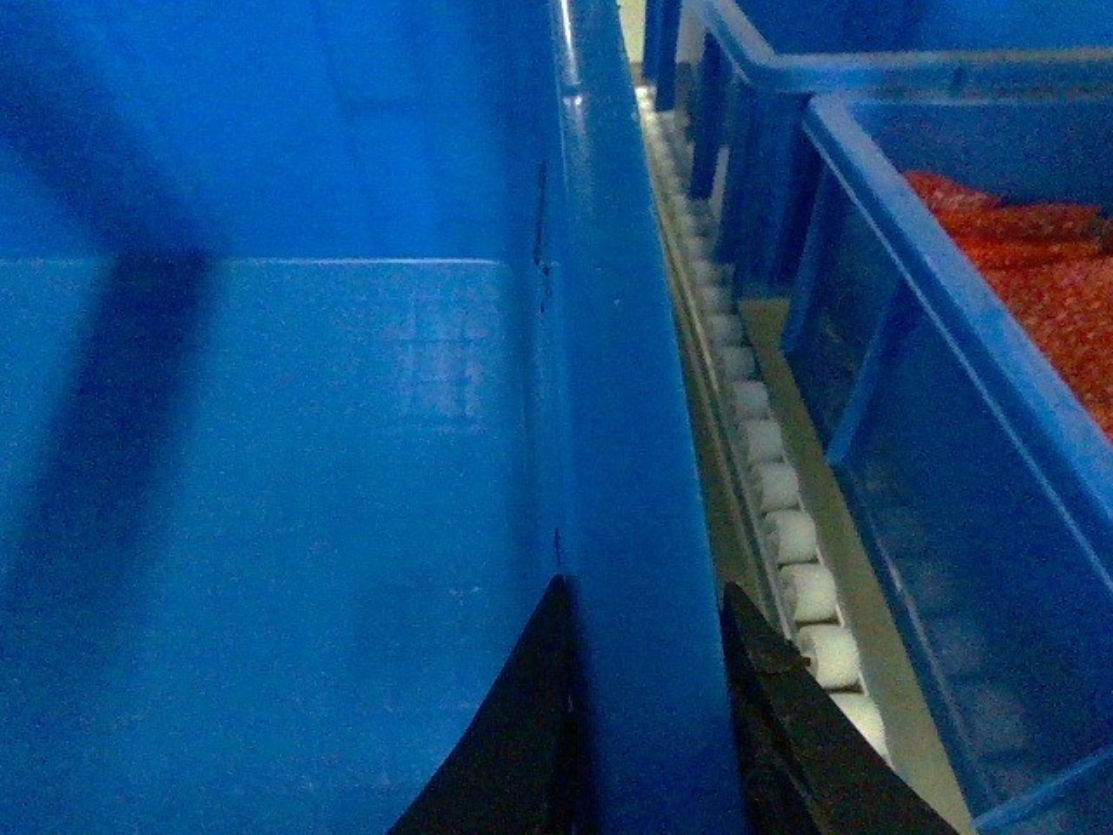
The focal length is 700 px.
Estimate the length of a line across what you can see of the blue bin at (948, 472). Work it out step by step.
Physical span ≈ 33.9 cm
Edge pixels: (948, 100), (948, 750)
Span in pixels = 750 − 100 = 650 px
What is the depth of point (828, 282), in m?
0.393
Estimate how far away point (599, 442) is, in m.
0.089
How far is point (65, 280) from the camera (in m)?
0.307
